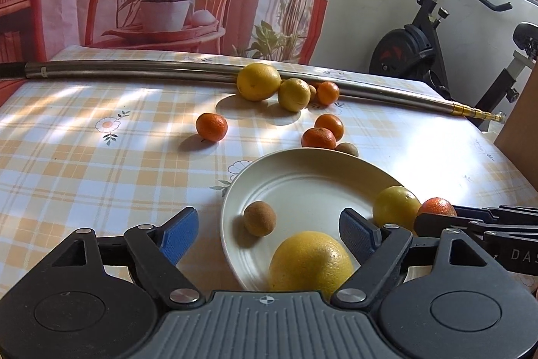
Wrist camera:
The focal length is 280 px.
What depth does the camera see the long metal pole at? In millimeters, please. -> About 344 millimetres from the camera.
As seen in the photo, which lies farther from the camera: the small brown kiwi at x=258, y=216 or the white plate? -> It's the white plate.
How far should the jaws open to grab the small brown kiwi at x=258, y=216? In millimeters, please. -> I'd put it at 24 millimetres.
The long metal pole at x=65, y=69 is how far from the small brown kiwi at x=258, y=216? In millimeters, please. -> I'd say 375 millimetres.
